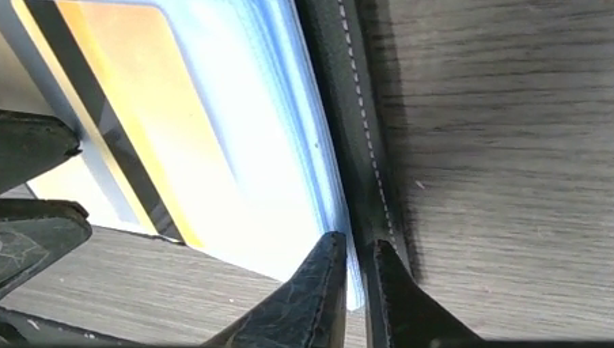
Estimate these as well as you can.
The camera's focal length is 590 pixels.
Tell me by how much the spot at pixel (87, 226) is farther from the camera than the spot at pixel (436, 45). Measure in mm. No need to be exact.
55
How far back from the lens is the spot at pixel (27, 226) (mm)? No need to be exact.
159
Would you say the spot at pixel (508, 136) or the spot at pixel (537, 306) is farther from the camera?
spot at pixel (537, 306)
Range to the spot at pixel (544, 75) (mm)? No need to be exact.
107
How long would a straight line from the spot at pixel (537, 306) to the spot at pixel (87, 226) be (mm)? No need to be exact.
125
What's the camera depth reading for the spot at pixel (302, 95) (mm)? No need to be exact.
123
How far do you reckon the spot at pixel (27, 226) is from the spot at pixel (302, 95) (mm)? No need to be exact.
85
